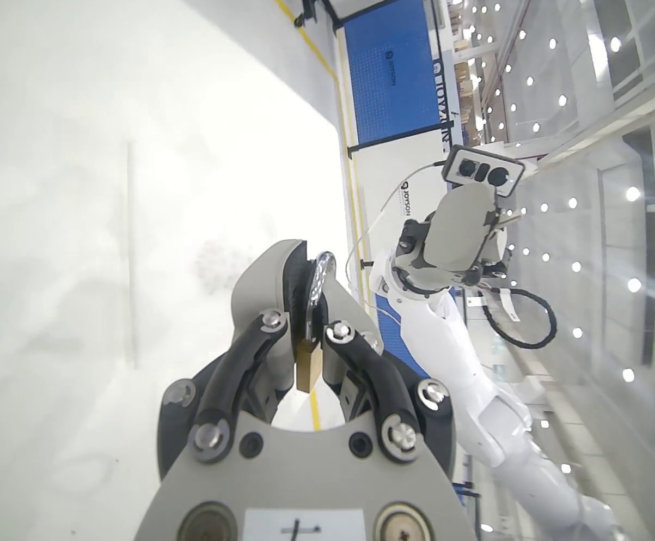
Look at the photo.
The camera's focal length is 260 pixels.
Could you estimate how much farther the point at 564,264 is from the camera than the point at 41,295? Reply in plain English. The point at 564,264 is 484 cm farther back.
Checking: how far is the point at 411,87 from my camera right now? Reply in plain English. About 290 cm from the camera.
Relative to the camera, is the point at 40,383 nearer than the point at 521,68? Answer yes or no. yes
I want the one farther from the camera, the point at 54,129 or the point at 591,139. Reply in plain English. I think the point at 591,139.
